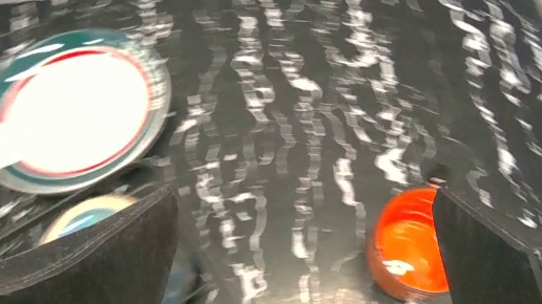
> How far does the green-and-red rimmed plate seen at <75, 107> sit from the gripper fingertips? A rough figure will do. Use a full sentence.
The separation between the fingertips and the green-and-red rimmed plate seen at <75, 107> measures 44 centimetres.
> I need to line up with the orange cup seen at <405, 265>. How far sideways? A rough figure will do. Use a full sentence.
Lining my fingers up with the orange cup seen at <405, 265> takes a sideways move of 9 centimetres right.
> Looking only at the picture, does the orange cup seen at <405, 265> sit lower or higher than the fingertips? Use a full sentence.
In the picture, the orange cup seen at <405, 265> appears lower than the fingertips.
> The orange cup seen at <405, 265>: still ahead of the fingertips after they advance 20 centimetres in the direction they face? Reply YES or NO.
NO
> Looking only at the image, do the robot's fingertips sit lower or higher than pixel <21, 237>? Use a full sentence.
In the image, the robot's fingertips appear higher than pixel <21, 237>.
